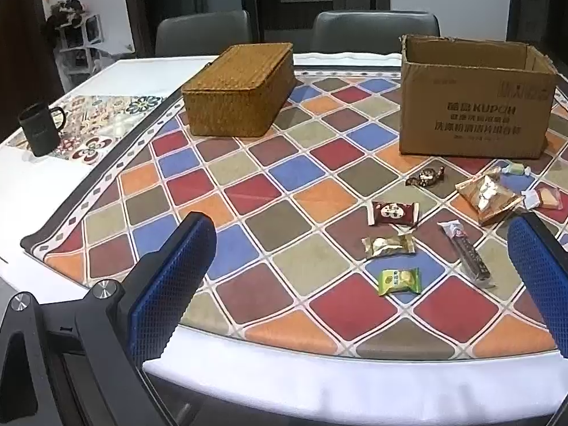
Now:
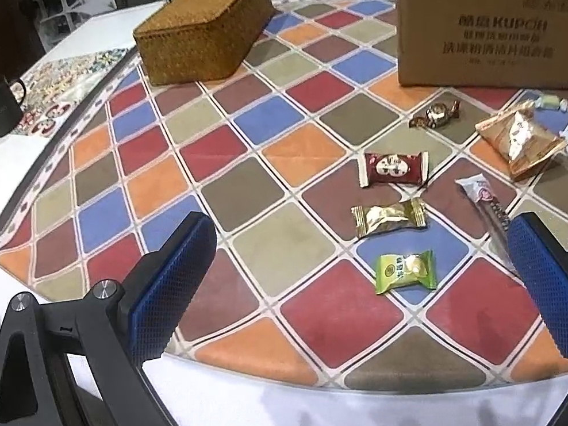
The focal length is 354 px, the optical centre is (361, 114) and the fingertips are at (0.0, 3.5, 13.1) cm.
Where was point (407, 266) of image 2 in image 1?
[401, 277]
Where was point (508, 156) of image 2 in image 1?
[478, 207]
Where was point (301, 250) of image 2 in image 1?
[324, 265]
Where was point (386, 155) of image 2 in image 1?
[388, 203]
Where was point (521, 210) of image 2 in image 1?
[485, 246]
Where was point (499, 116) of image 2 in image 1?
[473, 178]
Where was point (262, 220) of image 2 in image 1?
[295, 245]
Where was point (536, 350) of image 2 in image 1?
[493, 337]
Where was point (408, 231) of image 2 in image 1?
[402, 255]
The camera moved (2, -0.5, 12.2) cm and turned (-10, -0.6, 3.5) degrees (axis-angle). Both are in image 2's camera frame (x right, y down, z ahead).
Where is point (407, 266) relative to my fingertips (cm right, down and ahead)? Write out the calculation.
Match in image 1: (401, 277)
Lens distortion: too large to triangulate
Depth ≈ 23.0 cm
Right of the camera ≈ 3.2 cm
Down from the camera ≈ 10.6 cm
From the fingertips = (right, down, depth) − fingertips = (3.2, 10.6, 23.0) − (0.0, 3.5, 13.1) = (3.2, 7.1, 9.9) cm
Between the fingers? no
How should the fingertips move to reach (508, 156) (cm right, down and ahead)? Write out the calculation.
Match in image 1: (478, 207)
Lens distortion: small
Corrected for the turn = (478, 207) rotated by (10, 0.6, -3.5) degrees = (482, 136)
Parallax in x = 482 − 508 = -26 px
Pixels from centre = 482 − 361 = 121 px
Depth = (focal length × move right − pixels from centre × move ahead) ÷ parallax = (354 × 2 − 121 × 12.2) ÷ (-26) = (708 − 1476.2) ÷ (-26) = -768.2 ÷ (-26) = 29.5 cm
Right of the camera ≈ 13.1 cm
Down from the camera ≈ 3.8 cm
From the fingertips = (right, down, depth) − fingertips = (13.1, 3.8, 29.5) − (0.0, 3.5, 13.1) = (13.1, 0.3, 16.4) cm
Between the fingers? no
